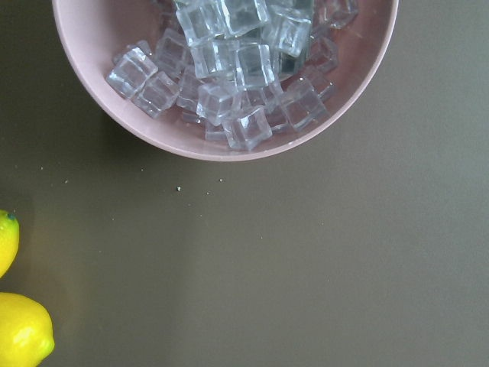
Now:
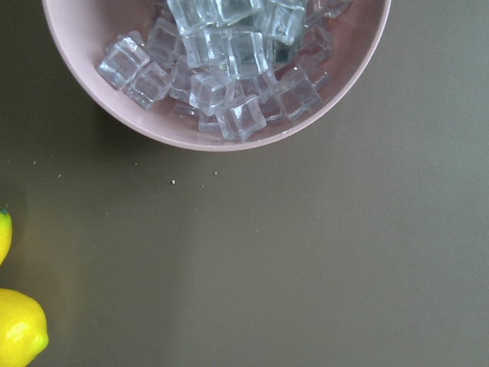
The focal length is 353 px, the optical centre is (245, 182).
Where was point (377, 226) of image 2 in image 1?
[380, 234]
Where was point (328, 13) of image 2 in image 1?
[334, 24]
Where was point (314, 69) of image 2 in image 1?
[319, 80]
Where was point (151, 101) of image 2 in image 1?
[159, 110]
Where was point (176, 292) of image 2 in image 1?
[181, 298]
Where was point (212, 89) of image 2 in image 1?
[220, 100]
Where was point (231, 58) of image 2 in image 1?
[238, 69]
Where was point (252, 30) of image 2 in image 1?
[259, 41]
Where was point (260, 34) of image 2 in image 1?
[267, 46]
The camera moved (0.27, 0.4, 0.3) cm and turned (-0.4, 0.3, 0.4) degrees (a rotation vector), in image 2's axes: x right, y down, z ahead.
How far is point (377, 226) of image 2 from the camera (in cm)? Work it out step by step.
Same point in image 1: (380, 234)
Lens distortion: small
Without the rotation = (380, 234) rotated by (0.4, -0.3, -0.4) degrees = (378, 230)
Disparity in y = 230 - 226 = 4 px, too small to triangulate
Depth by eye ≈ 31.2 cm
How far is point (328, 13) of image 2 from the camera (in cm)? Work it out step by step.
Same point in image 1: (334, 24)
Lens distortion: small
Without the rotation = (334, 24) rotated by (0.4, -0.3, -0.4) degrees = (331, 21)
Disparity in y = 21 - 13 = 8 px, too small to triangulate
Depth by eye ≈ 24.9 cm
